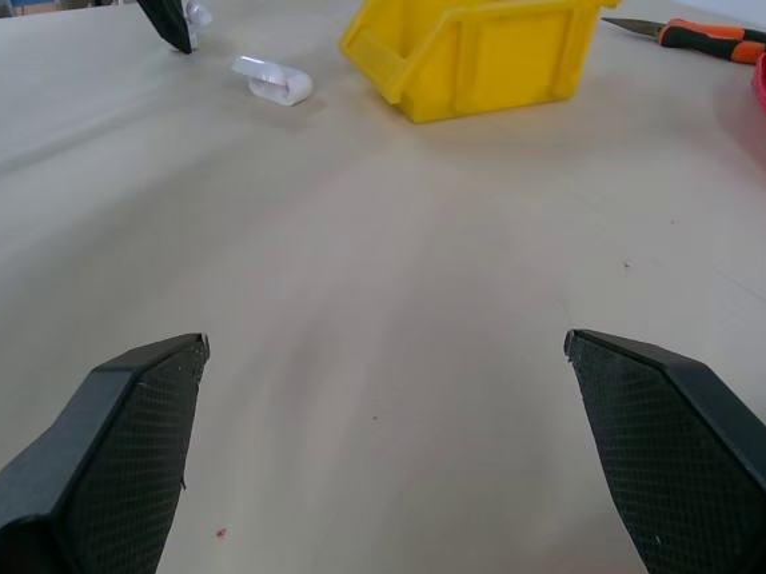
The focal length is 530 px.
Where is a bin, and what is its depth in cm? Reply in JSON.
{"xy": [443, 59], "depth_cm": 36.4}
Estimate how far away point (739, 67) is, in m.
0.487
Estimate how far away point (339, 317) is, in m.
0.249
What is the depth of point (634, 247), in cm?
29.0
